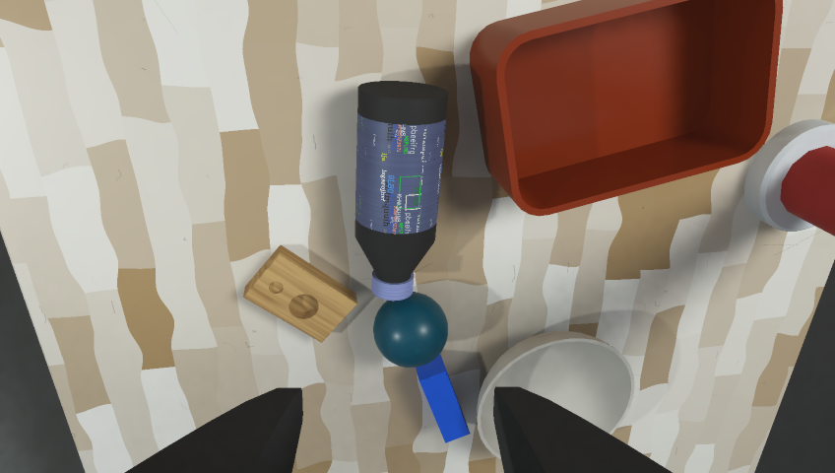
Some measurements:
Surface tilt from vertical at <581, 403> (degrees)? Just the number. 45
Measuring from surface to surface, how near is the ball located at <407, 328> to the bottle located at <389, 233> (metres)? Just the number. 0.007
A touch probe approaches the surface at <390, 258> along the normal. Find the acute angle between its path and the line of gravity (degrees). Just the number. 31
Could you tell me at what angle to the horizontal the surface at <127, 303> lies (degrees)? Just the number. 0
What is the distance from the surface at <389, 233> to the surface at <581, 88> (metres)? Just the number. 0.171
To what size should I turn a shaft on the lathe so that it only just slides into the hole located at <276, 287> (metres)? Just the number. 0.010
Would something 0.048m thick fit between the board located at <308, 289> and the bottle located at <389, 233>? no
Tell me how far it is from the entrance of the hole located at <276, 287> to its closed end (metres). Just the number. 0.003
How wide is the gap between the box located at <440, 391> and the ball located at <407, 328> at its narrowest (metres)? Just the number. 0.022
